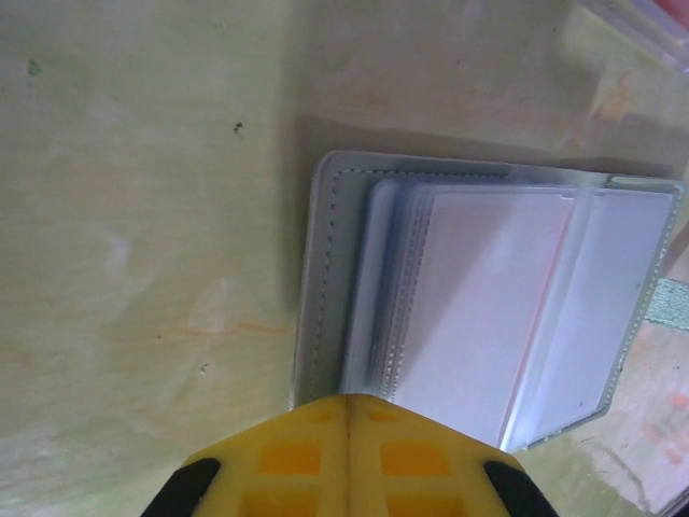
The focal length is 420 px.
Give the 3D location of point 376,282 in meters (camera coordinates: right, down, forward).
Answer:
(0.007, 0.005, 0.087)

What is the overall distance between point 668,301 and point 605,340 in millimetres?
46

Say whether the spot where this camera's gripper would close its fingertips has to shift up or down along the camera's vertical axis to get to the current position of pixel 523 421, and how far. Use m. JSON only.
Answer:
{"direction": "down", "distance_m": 0.027}

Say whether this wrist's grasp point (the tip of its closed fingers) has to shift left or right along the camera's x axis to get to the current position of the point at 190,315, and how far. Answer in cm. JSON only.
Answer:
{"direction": "left", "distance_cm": 3.0}

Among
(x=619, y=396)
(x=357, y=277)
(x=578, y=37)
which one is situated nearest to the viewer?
(x=357, y=277)

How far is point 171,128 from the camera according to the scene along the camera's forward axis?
2.63 inches

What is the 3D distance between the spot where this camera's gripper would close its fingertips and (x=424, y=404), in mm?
23

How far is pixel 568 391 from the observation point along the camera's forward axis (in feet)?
0.523

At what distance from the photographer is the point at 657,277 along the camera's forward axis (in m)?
0.168

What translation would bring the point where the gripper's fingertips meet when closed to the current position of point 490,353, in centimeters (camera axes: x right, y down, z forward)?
(3.9, -0.4, 2.0)

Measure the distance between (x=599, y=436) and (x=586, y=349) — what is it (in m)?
0.098

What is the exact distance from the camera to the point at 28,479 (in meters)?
0.073

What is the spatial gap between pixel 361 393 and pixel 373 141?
0.053 meters

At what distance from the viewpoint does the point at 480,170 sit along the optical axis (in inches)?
4.08

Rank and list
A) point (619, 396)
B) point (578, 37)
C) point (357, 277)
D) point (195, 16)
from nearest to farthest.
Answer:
point (195, 16)
point (357, 277)
point (578, 37)
point (619, 396)

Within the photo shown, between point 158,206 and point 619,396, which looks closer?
point 158,206

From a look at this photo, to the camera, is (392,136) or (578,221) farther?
(578,221)

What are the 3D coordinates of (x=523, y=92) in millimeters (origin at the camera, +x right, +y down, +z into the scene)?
(45, -42, 105)

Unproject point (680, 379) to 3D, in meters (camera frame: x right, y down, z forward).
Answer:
(0.210, 0.076, 0.261)

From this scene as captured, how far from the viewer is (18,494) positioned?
2.88 inches

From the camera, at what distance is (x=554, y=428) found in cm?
16.4

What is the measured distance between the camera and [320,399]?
0.284 feet

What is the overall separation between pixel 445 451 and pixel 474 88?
3.03 inches

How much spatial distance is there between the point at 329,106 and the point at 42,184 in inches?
1.92

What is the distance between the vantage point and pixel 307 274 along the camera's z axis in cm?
8.4

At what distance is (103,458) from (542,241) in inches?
4.38

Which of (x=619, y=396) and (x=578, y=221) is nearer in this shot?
(x=578, y=221)
